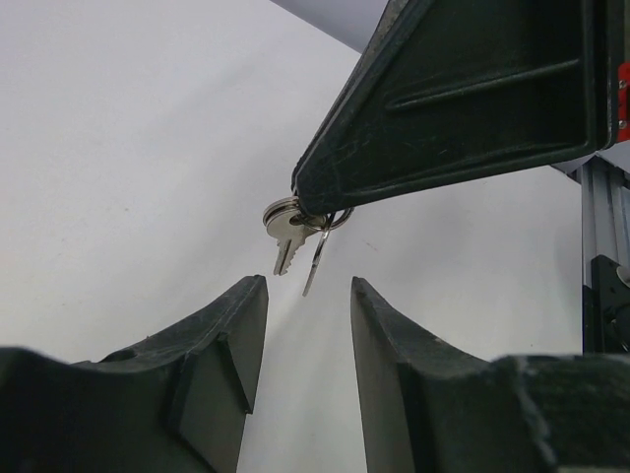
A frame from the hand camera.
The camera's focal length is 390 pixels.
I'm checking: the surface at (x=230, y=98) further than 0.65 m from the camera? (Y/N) N
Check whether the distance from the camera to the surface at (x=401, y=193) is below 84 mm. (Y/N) N
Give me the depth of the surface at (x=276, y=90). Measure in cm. 41.1 cm
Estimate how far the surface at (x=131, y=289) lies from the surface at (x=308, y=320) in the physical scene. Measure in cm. 11.8 cm
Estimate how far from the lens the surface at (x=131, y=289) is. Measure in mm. 245 mm
